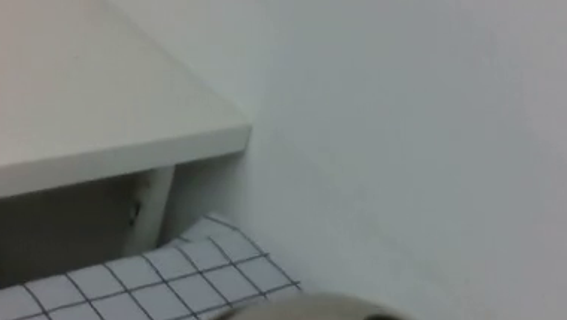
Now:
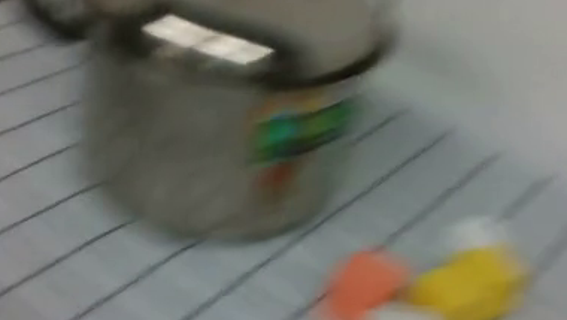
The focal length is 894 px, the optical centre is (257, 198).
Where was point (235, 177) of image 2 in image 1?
out of view
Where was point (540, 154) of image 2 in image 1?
out of view
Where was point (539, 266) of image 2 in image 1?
out of view
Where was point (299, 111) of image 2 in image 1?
out of view
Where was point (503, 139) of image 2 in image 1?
out of view
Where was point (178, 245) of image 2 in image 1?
out of view
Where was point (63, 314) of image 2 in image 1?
out of view
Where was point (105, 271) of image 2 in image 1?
out of view
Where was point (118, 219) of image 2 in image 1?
out of view
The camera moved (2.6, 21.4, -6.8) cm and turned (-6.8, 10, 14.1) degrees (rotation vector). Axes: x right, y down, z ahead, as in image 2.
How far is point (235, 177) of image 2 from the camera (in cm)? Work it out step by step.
In image 1: out of view, so can't triangulate
Depth ≈ 57.6 cm
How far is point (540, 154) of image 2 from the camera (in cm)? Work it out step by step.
In image 1: out of view, so can't triangulate
Depth ≈ 78.7 cm
